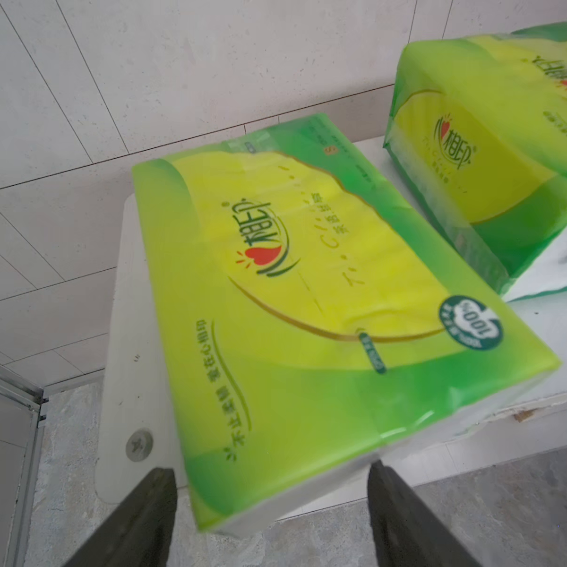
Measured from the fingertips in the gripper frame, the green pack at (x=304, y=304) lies 0.3 in to the right, 1.7 in up and 0.8 in forward.
